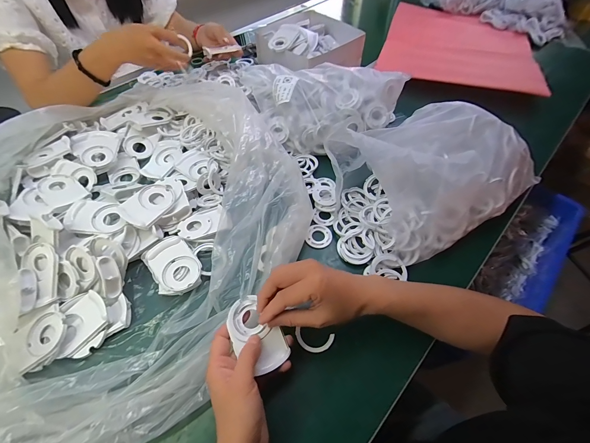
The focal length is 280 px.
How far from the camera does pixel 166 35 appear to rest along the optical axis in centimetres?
53.5

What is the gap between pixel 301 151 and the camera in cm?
56.4

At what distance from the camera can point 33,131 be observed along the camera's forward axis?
51.4 cm

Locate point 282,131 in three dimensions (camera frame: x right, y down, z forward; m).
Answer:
(-0.024, -0.180, 0.562)

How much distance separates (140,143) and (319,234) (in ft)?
1.365

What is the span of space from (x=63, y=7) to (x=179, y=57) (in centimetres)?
37.6

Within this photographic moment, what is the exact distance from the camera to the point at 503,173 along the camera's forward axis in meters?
0.427

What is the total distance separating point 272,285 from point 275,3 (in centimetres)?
220.5

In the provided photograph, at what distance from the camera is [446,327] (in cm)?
32.8

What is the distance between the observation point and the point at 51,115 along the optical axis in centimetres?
54.0

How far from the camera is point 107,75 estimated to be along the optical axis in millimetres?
563

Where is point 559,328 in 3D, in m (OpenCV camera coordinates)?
(0.282, 0.114, 0.299)

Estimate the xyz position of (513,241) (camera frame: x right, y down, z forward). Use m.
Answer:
(0.613, 0.055, 0.789)

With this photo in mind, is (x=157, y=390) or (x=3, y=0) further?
(x=3, y=0)

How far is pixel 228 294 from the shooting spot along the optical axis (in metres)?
0.382

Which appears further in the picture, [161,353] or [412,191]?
[412,191]

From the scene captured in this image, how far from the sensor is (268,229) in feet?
1.354

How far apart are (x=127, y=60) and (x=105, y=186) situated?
0.248 meters

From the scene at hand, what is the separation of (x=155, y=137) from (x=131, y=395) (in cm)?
46.8

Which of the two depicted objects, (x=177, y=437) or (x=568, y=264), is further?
(x=568, y=264)

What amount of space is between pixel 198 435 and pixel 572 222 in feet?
3.358

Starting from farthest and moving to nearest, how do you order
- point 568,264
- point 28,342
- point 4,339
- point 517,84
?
point 568,264, point 517,84, point 28,342, point 4,339

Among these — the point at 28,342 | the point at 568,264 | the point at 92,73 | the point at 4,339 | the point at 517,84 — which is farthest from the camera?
the point at 568,264
